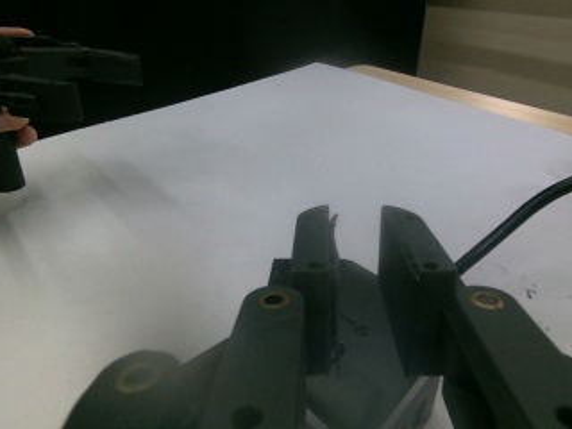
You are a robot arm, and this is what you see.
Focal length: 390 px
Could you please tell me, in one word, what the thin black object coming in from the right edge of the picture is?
Cable

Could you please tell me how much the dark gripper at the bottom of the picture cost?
I'm sorry, but the gripper's price can't be told from this photo.

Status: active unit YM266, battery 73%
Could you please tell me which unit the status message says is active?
Unit YM266.

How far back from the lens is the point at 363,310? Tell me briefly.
About 14.5 cm from the camera.

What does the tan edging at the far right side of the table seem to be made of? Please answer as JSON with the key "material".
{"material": "wood"}

